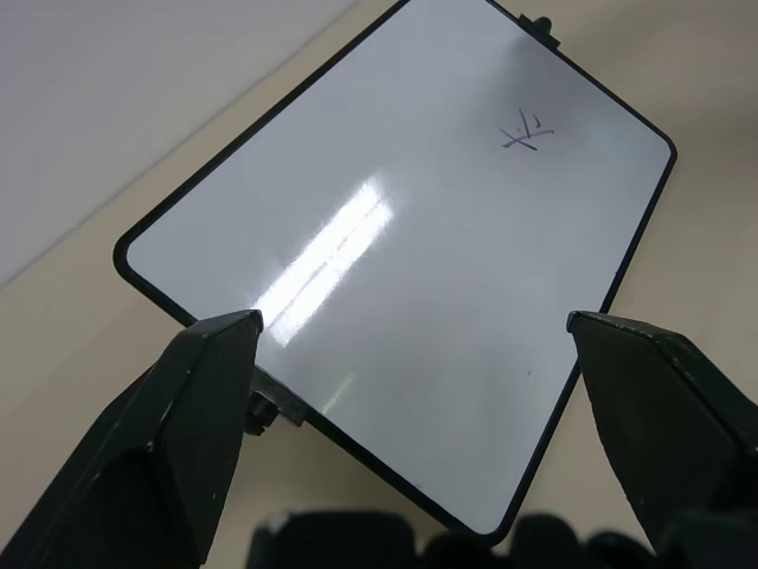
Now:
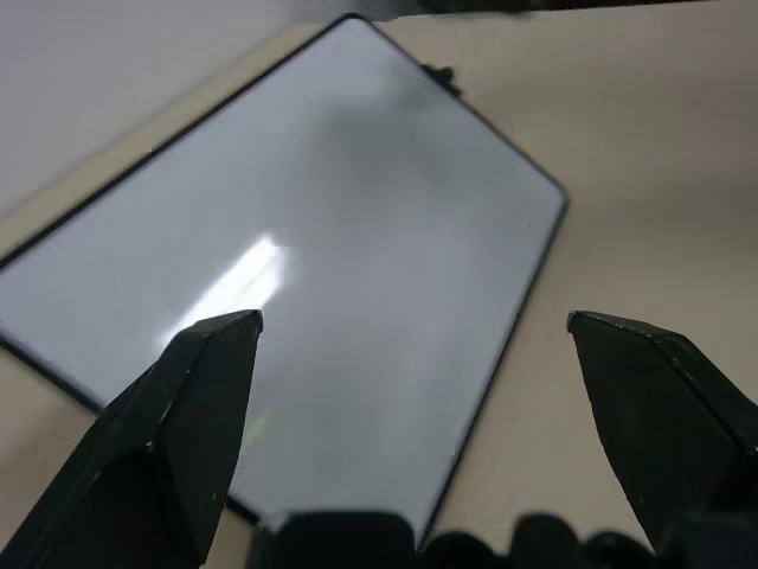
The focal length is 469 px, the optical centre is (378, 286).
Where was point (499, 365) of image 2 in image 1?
hidden
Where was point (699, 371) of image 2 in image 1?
on the gripper
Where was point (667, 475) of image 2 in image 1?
on the gripper
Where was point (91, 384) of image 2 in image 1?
hidden
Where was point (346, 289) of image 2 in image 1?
[440, 245]
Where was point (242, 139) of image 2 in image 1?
[338, 99]
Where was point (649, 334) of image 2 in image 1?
on the gripper
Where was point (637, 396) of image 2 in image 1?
on the gripper
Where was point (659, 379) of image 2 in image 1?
on the gripper
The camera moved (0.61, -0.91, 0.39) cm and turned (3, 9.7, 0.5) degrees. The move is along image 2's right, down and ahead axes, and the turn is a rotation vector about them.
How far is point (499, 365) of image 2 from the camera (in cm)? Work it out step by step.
In image 1: hidden, so can't triangulate
Depth by eye: about 23.7 cm
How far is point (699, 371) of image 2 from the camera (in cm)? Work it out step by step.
In image 1: it moves with the camera, so can't triangulate
Depth by eye: about 6.9 cm
